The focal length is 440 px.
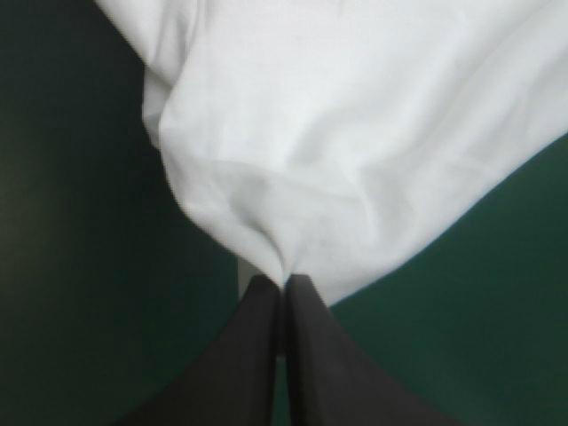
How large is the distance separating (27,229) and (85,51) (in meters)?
0.080

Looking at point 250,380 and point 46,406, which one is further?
point 46,406

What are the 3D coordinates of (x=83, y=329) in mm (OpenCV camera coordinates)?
(-92, 65, 207)

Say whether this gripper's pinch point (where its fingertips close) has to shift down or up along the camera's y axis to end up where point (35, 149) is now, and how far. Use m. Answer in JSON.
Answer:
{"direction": "up", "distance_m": 0.049}

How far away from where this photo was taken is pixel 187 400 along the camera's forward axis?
0.209ft

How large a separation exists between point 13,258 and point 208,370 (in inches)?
6.27

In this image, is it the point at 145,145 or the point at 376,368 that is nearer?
the point at 376,368

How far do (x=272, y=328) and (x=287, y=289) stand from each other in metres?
0.014

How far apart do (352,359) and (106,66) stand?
0.522 feet

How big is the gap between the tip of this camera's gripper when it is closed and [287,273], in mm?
9

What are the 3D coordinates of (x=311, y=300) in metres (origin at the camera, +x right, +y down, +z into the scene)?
(0.007, 0.025, 0.100)

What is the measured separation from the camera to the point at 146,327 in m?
0.213

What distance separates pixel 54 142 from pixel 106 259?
56 mm

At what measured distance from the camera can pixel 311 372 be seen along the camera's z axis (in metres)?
0.073

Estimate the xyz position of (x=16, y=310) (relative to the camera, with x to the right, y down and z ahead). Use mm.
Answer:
(-118, 53, 198)

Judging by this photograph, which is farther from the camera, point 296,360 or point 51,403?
point 51,403

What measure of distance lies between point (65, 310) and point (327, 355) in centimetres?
16.6

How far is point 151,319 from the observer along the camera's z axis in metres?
0.213

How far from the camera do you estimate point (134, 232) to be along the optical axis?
202mm

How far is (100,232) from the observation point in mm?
199

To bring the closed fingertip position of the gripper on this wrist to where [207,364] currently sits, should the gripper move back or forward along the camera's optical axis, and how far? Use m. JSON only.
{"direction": "back", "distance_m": 0.045}

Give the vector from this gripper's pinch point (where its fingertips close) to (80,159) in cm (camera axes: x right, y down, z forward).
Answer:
(-8.8, -4.5, 7.1)

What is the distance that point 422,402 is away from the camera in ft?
0.212

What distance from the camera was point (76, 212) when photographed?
0.195m

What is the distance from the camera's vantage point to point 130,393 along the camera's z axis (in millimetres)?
220
